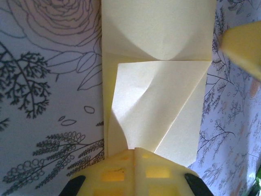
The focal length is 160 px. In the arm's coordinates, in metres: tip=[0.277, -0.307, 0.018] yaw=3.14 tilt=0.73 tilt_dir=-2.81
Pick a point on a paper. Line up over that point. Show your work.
Paper: at (159, 81)
Where the gripper would land: (132, 154)
Offset right in the image ≈ 0.020 m
Offset up in the image ≈ 0.042 m
Image right, in the arm's axes = (cos(yaw), sin(yaw)) = (cos(3.14), sin(3.14)) = (-1.000, 0.002)
Image up, in the arm's axes = (-sin(yaw), cos(yaw)) = (-0.002, -1.000)
Move = offset right * image right + offset up * image up = 0.020 * (-1.000, 0.002) + 0.042 * (-0.002, -1.000) = (-0.020, -0.042) m
New position = tip + move = (0.277, -0.307) + (-0.020, -0.042) = (0.257, -0.349) m
Length of the move = sqrt((-0.020)^2 + (-0.042)^2) = 0.047 m
Lined up before moving (within 0.02 m)? 0.047 >= 0.02, so no
